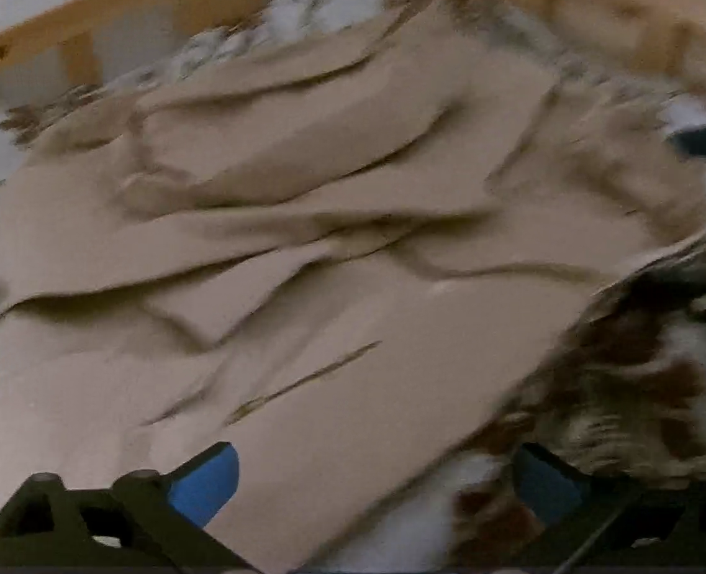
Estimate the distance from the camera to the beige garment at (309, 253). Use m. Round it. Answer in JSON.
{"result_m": 0.27}
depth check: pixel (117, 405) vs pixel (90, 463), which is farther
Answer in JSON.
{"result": "pixel (117, 405)"}
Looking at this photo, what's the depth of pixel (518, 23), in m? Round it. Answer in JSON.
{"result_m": 0.51}
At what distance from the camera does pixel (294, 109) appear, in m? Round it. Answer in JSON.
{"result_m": 0.37}
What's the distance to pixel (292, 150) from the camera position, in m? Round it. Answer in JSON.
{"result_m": 0.33}
